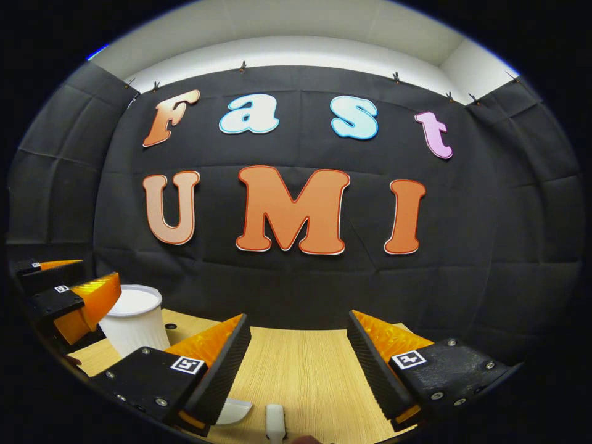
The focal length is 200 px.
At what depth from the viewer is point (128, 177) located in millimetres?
563

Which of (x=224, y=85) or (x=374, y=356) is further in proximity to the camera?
(x=224, y=85)

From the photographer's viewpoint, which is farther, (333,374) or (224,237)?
(224,237)

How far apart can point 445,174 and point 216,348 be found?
84.8cm

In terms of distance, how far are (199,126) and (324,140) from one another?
0.43 m

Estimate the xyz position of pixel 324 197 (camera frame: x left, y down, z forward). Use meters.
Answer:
(-0.084, -0.084, 0.580)

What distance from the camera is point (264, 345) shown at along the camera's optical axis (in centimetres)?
54.4

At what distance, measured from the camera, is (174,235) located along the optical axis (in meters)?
0.59

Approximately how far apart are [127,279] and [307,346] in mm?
813

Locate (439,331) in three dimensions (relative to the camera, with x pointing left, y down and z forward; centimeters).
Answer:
(-72.4, 61.0, 64.0)

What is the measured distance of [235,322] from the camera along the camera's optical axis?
120mm

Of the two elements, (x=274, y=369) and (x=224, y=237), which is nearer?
(x=274, y=369)

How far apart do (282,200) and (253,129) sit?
0.924 feet

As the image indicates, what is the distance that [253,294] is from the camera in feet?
2.04

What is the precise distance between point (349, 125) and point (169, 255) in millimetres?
808

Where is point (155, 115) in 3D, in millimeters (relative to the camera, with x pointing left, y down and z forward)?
(574, -510, 544)

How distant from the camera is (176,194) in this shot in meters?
0.57

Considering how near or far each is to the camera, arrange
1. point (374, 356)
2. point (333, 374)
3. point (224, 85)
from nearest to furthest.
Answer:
1. point (374, 356)
2. point (333, 374)
3. point (224, 85)

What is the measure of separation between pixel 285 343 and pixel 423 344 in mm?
645

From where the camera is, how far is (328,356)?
486 mm

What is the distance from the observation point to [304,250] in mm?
597

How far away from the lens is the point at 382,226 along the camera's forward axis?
1.959ft

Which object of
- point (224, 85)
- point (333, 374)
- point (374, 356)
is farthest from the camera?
point (224, 85)
